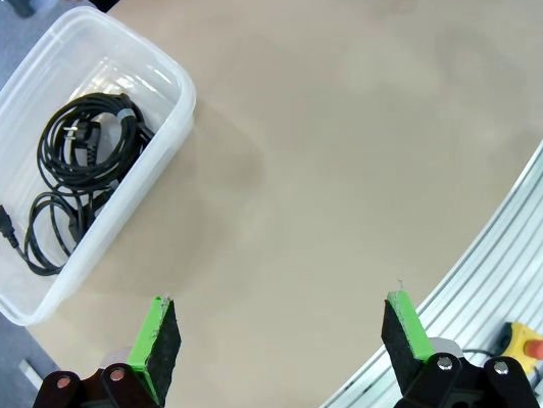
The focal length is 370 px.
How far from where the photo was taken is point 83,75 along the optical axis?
1.420 feet

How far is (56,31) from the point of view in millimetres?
347

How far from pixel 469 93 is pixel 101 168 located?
480 mm

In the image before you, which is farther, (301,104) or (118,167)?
(301,104)

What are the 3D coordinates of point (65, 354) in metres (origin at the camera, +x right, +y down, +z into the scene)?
(-0.291, 0.210, 0.436)

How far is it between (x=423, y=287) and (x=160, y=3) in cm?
53.1

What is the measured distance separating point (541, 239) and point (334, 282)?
475 millimetres

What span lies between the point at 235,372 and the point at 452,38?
550 mm

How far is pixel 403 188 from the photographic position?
0.445 meters

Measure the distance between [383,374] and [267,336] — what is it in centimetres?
27.9

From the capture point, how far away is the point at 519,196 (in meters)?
0.590

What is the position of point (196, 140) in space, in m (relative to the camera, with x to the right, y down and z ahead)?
(-0.094, -0.079, 0.451)

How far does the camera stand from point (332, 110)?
45.1 cm

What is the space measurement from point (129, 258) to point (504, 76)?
0.590m

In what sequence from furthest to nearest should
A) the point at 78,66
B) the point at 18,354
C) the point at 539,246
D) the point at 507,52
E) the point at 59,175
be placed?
the point at 18,354, the point at 539,246, the point at 507,52, the point at 78,66, the point at 59,175

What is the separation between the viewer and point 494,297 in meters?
0.582

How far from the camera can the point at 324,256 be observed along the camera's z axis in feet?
1.448

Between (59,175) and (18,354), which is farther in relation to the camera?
(18,354)

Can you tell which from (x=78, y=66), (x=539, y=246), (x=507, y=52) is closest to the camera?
(x=78, y=66)

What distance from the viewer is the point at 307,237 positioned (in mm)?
443

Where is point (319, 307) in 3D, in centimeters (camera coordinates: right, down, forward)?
(5.9, 12.6, 43.8)

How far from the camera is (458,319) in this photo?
0.580 m
